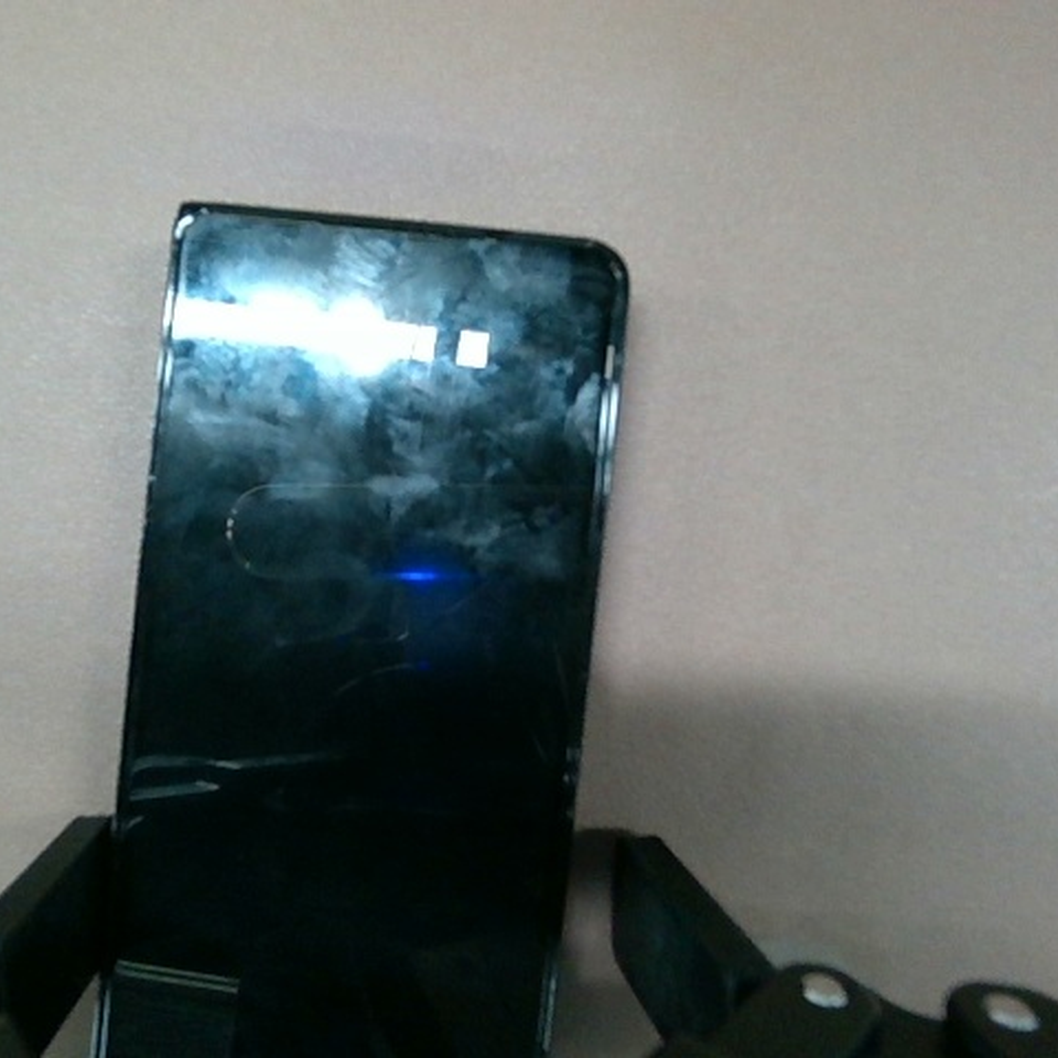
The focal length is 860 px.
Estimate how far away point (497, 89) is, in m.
0.148
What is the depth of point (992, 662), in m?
0.140
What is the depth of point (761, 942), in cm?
14.0
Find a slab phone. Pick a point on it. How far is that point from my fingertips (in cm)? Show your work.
Where the fingertips would meet: at (383, 843), depth ≈ 16.4 cm
Slab phone: at (371, 640), depth ≈ 12.8 cm
Ahead = object depth - fingertip depth = 12.8 - 16.4 = -3.6 cm
Right of the fingertips ≈ 0.1 cm
Down from the fingertips ≈ -4.4 cm
Total distance = √(ahead² + right² + down²) = √((-3.6)² + 0.1² + (-4.4)²) = 5.7 cm
